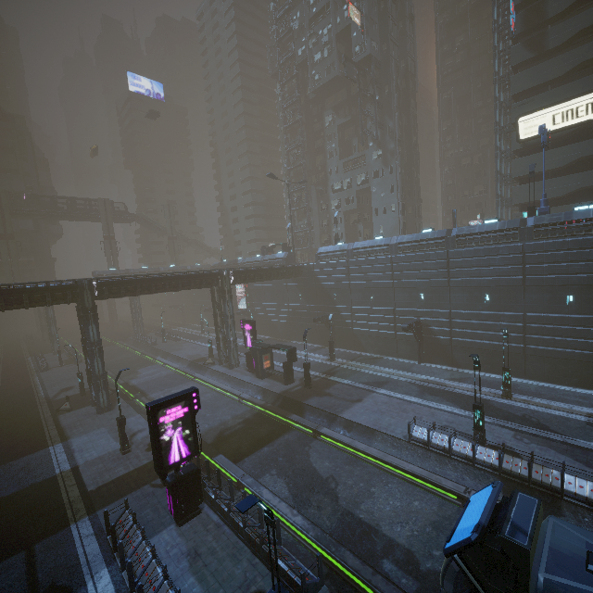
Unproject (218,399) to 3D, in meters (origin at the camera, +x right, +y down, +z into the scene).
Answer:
(-7.93, 10.47, 30.05)

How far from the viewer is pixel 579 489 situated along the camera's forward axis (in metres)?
13.4

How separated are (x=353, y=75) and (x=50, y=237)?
78051mm

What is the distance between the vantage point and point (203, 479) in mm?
15070

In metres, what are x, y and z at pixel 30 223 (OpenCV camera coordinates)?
(-58.06, -15.85, 64.62)

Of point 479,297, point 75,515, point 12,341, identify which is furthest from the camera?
point 12,341

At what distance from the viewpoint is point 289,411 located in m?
25.7

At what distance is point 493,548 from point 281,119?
7070 cm

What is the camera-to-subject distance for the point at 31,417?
27.1 meters

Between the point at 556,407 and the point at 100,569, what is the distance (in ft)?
92.8

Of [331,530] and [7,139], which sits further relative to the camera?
[7,139]

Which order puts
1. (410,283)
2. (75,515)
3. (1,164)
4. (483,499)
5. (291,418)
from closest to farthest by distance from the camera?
(483,499)
(75,515)
(291,418)
(410,283)
(1,164)

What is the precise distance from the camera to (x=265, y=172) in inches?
2970

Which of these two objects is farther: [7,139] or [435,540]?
[7,139]

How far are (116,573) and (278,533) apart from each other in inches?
260

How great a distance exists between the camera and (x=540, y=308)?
24.9 m

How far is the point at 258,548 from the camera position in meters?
11.9

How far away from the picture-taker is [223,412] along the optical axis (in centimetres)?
2712

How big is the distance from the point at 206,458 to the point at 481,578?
1735 centimetres

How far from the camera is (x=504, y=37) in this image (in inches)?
1510

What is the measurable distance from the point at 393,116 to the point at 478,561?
5265 centimetres

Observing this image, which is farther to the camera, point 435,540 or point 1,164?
point 1,164

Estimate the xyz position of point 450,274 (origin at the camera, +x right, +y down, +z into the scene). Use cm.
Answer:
(1527, -215, 2934)
